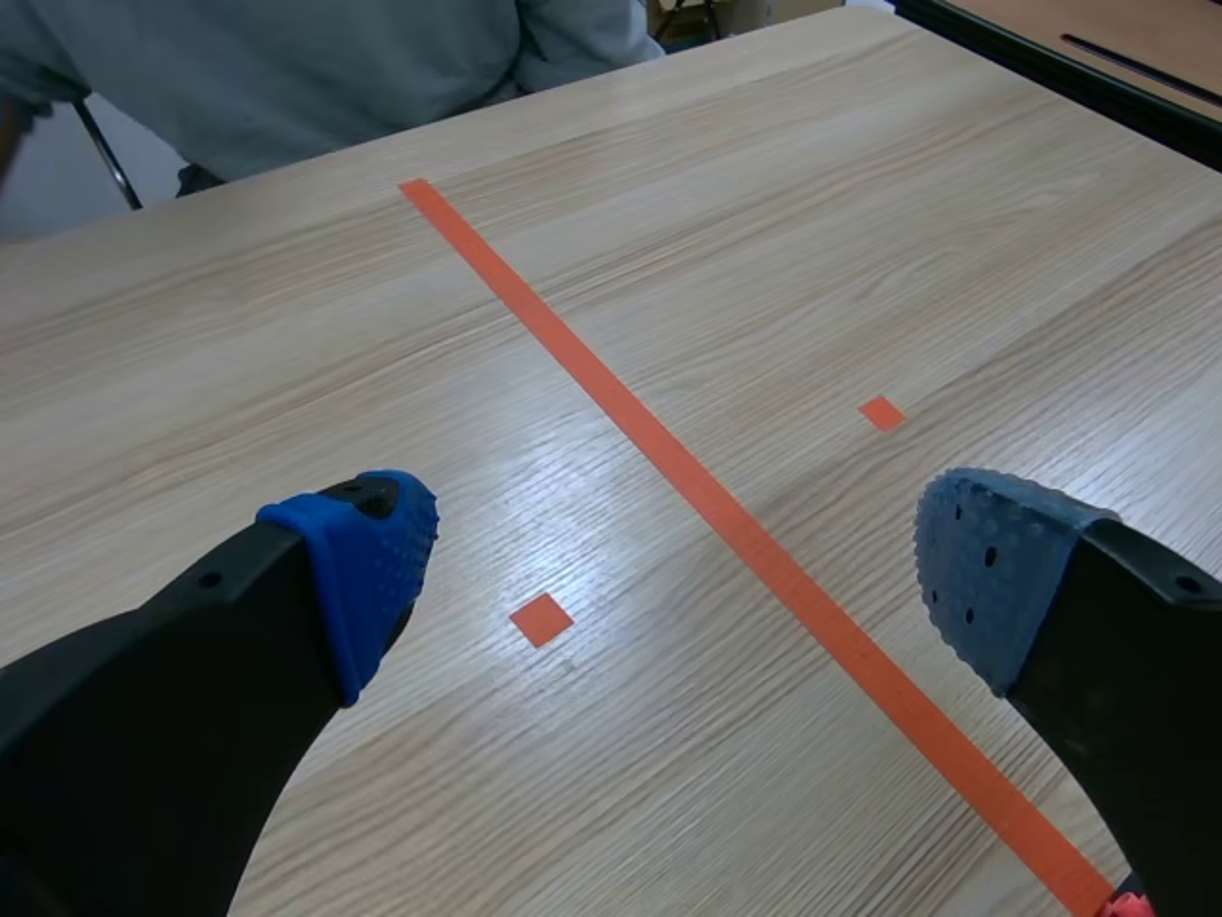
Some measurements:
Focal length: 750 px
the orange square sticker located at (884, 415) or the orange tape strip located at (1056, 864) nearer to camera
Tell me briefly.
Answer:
Looks like the orange tape strip.
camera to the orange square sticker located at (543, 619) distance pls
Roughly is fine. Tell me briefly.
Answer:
About 32 centimeters from the camera.
